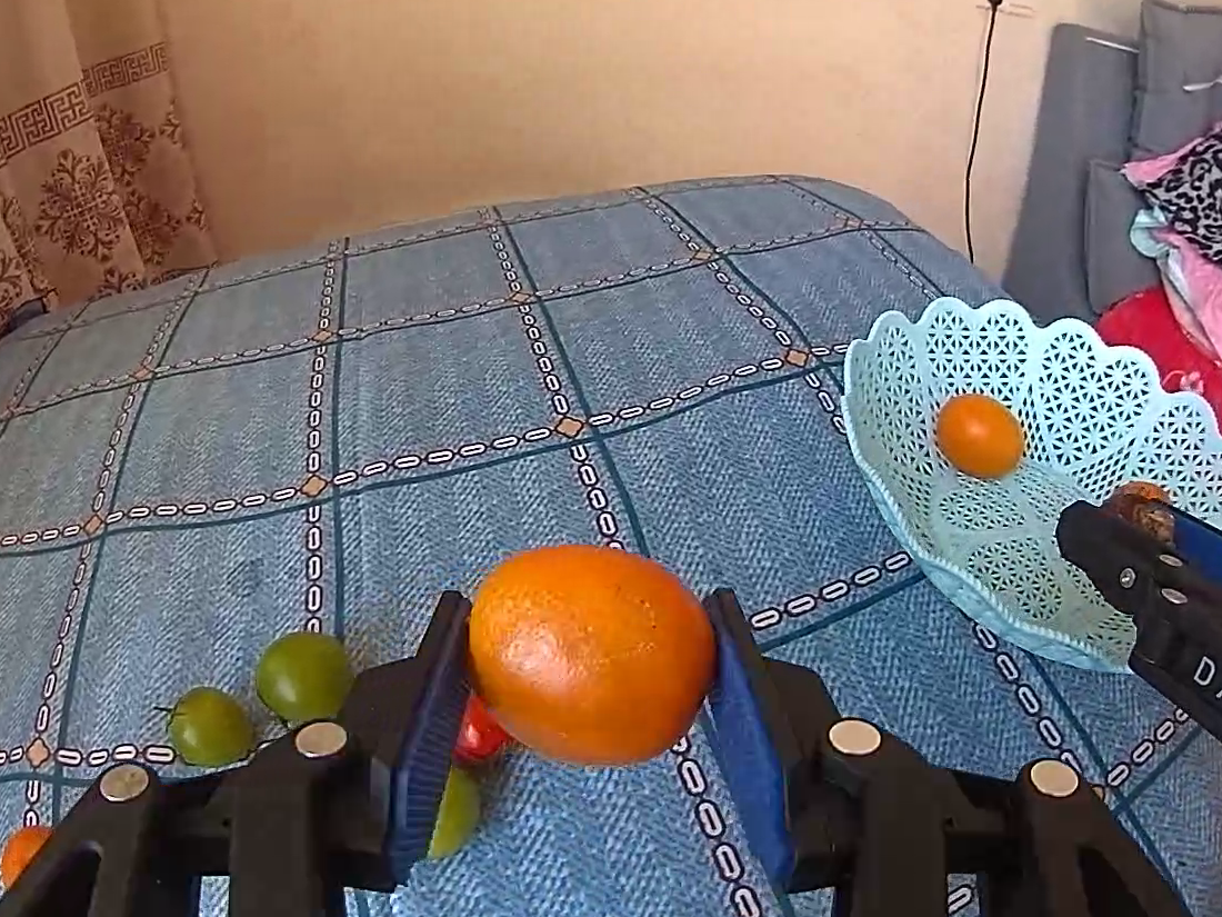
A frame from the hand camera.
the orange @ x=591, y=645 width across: 4 cm
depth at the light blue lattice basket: 28 cm
